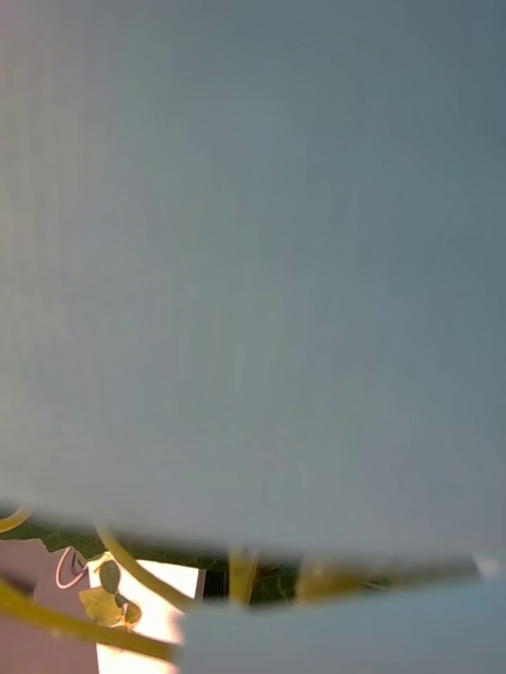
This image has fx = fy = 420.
- estimated 3D distance, pixel (141, 609) to pixel (106, 569): 3.5 inches
- depth reading for pixel (141, 609): 20.6 inches
- pixel (88, 603) camera range: 21.9 inches
- lens-to-pixel (106, 569) distance: 23.0 inches
